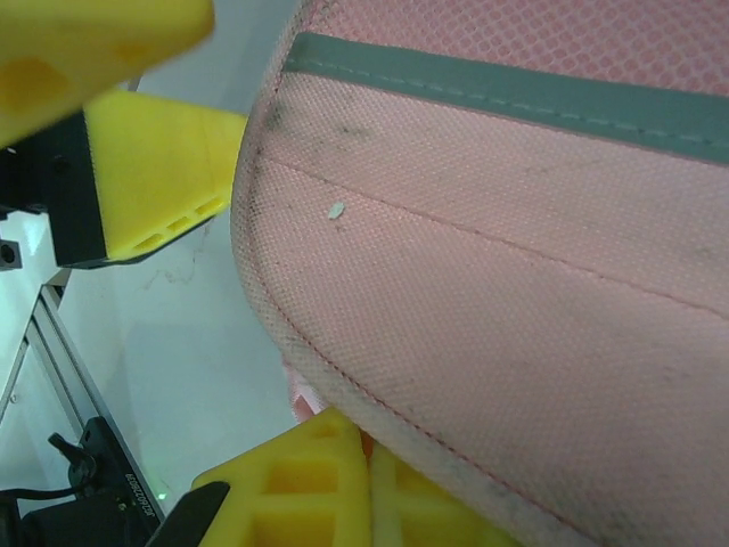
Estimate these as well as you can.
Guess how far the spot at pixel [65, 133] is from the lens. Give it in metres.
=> 0.143
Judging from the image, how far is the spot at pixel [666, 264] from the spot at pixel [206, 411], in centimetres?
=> 30.9
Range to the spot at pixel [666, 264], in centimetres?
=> 6.0
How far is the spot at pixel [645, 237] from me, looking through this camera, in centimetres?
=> 6.2
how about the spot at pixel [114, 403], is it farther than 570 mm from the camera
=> no
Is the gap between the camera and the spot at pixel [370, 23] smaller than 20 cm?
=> yes
